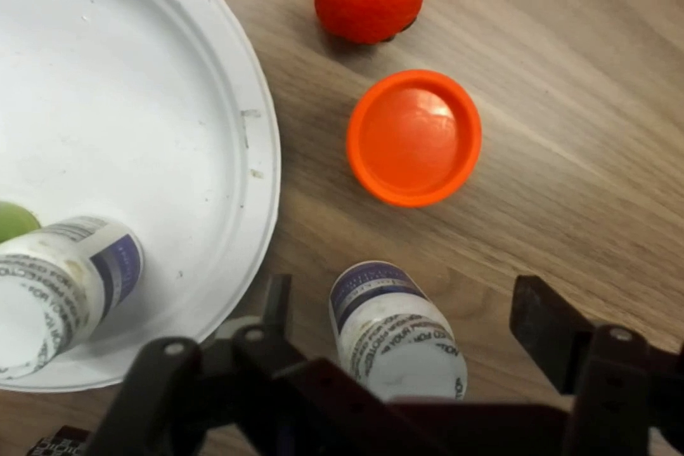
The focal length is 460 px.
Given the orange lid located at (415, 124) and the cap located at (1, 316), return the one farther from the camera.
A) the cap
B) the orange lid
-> B) the orange lid
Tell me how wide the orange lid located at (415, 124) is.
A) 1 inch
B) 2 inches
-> B) 2 inches
